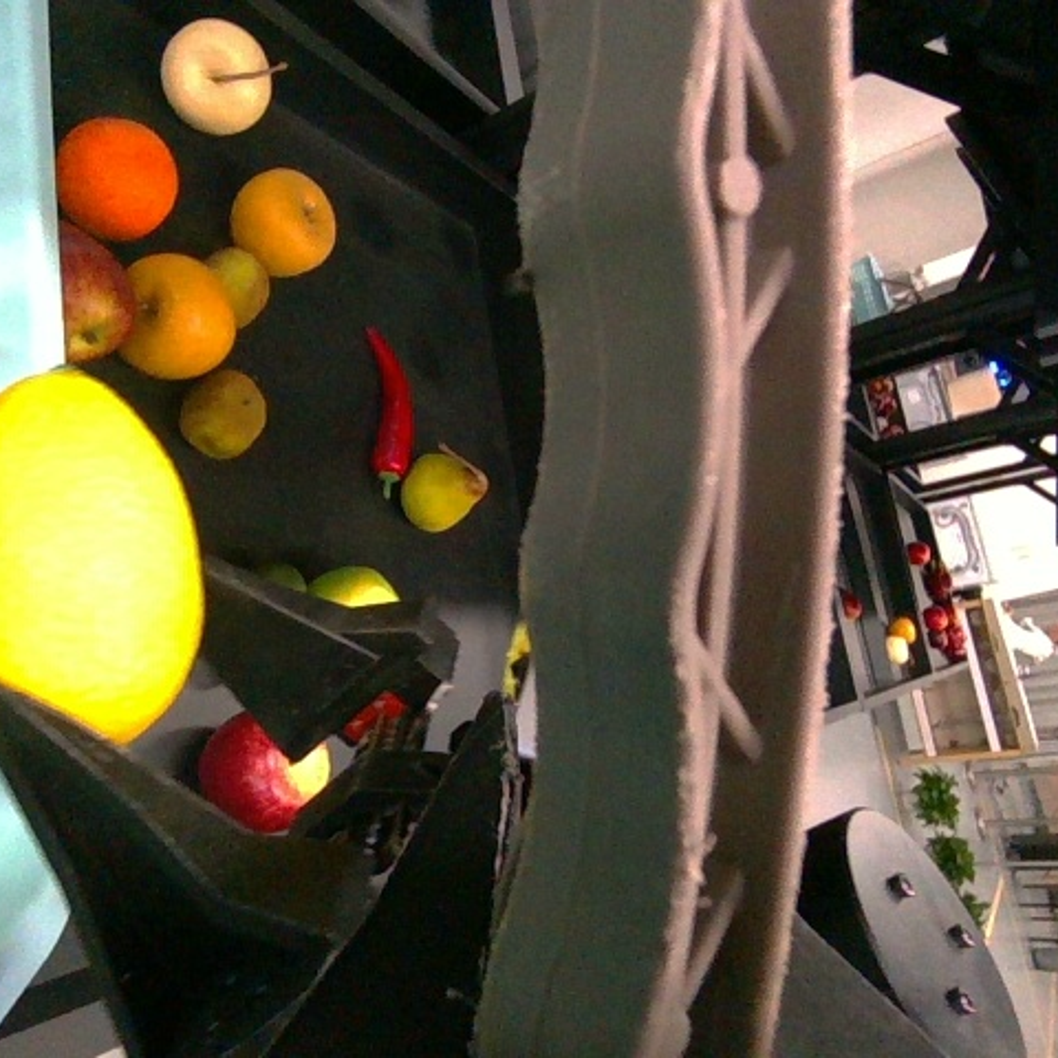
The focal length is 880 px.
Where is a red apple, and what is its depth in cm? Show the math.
Position in the image: (100, 303)
Endpoints: (95, 241), (102, 355)
Apparent span = √((102 − 95)² + (355 − 241)²) = 114 px
Actual span ≈ 6.7 cm
Depth = focal length × actual span ÷ apparent span = 880 × 6.7 ÷ 114 = 51.7 cm
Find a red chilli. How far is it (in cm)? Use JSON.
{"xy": [400, 419], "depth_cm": 79.5}
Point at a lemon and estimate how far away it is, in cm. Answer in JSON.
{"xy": [355, 585], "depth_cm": 64.8}
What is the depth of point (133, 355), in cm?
56.5
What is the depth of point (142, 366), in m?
0.572
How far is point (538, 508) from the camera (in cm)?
6.7
